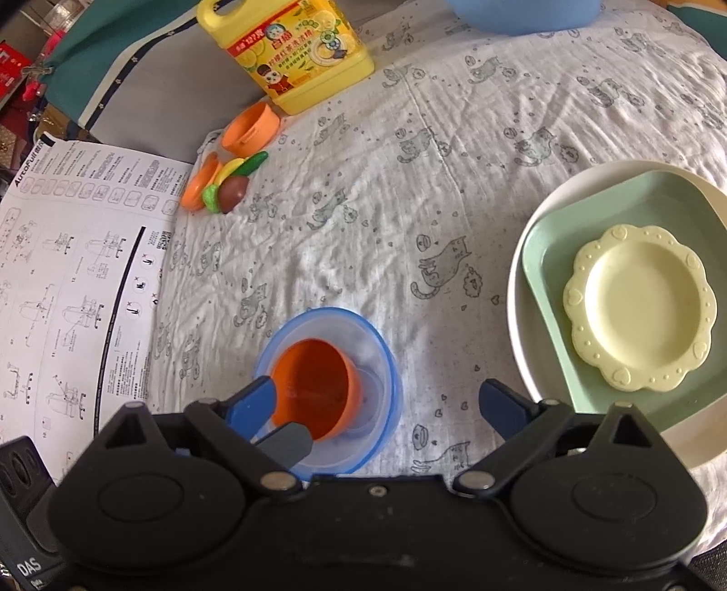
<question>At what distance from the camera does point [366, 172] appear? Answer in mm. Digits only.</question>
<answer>301</answer>
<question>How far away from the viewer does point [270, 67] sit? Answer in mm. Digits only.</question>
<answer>345</answer>
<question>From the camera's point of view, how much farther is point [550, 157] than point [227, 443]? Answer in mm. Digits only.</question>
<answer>150</answer>
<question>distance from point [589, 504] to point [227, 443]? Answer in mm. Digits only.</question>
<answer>75</answer>
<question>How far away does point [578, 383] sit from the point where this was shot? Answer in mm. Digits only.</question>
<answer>150</answer>
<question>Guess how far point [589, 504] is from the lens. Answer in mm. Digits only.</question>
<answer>42</answer>
